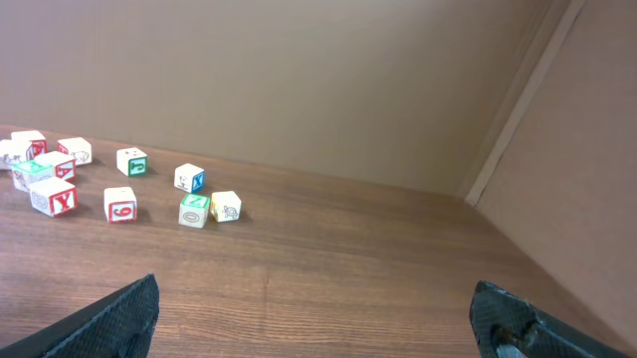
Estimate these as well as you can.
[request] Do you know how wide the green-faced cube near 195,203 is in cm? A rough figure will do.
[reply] 3
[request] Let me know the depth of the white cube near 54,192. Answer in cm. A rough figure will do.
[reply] 36
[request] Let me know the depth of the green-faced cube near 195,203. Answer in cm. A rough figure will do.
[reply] 40
